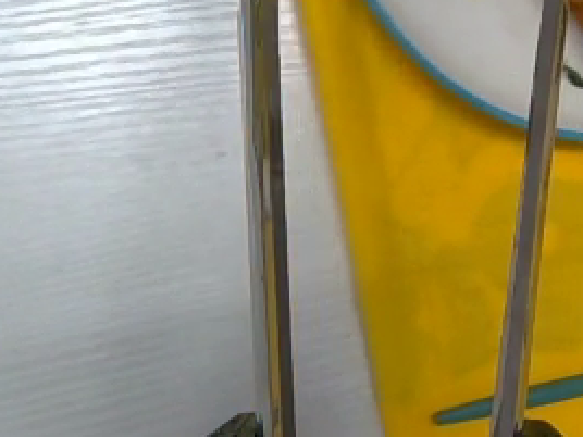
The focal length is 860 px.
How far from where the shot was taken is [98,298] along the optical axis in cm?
29.7

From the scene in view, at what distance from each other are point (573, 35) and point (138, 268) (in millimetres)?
171

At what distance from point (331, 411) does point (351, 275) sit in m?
0.051

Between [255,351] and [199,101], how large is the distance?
0.284 feet

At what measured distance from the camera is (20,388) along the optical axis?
0.971 ft

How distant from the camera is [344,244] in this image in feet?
0.999

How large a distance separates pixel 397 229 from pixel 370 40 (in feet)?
0.213

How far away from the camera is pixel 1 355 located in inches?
11.60

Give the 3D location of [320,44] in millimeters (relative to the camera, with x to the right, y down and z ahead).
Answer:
(11, -57, 298)

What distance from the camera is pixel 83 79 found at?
0.961 ft

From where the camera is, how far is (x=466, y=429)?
314 millimetres

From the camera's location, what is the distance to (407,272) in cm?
30.7

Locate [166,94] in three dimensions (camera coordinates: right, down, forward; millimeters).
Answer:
(-39, -39, 296)

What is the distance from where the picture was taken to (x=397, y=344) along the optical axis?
1.012 ft

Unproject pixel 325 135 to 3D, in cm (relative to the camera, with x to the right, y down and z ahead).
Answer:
(1.2, -2.8, 30.1)

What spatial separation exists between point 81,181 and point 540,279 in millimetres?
165

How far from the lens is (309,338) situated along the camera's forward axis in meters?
0.306

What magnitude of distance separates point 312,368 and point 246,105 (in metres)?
0.094
